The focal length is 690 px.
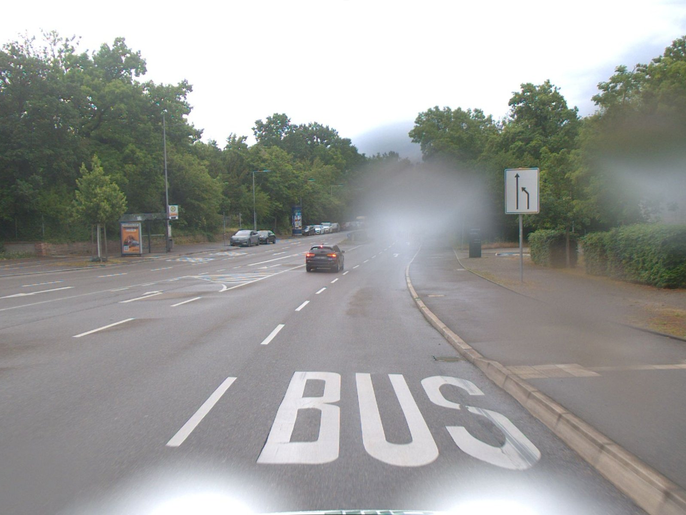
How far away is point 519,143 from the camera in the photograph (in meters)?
67.6

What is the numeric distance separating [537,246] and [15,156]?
33504mm

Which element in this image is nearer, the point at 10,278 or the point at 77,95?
the point at 10,278

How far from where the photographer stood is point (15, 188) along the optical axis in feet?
146

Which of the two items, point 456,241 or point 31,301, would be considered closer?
point 31,301

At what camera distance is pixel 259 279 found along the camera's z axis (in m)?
31.2

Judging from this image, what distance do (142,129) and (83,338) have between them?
44.8m

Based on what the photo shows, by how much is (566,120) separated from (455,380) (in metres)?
64.0

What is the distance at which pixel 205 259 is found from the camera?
159 ft

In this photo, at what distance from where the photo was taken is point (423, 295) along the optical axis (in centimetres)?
2290

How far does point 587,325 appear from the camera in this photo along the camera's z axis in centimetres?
1337

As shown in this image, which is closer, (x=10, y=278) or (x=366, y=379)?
(x=366, y=379)

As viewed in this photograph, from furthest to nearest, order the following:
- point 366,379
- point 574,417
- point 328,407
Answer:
point 366,379, point 328,407, point 574,417

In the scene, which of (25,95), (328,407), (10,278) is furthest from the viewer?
(25,95)

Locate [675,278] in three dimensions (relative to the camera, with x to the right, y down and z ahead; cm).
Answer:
(972, 59, 2023)

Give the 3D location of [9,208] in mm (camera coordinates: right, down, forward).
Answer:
(-21870, -3047, 45420)

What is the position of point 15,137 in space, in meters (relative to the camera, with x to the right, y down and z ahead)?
(-21.64, -7.52, 45.68)

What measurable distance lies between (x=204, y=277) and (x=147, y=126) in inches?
1014

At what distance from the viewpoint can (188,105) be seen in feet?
194

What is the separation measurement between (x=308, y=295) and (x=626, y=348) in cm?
1411

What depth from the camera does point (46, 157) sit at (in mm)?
46603

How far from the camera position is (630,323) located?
1276cm

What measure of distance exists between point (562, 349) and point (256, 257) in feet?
141
